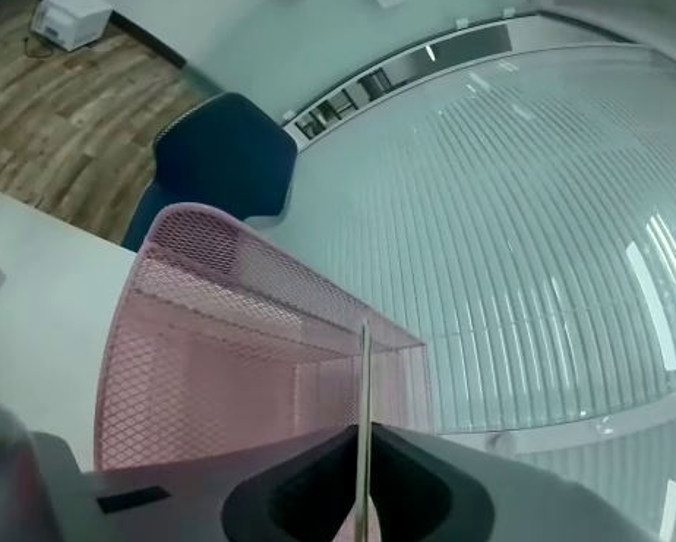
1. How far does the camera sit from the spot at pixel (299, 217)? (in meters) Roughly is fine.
I'd estimate 0.72 m.
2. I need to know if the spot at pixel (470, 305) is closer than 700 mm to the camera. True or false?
True
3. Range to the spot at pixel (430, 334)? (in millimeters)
Estimated at 331 mm.
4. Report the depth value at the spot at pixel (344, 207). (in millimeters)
It's 610 mm away.
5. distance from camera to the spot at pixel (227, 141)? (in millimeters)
Estimated at 574 mm.
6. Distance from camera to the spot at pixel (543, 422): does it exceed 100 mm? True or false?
True
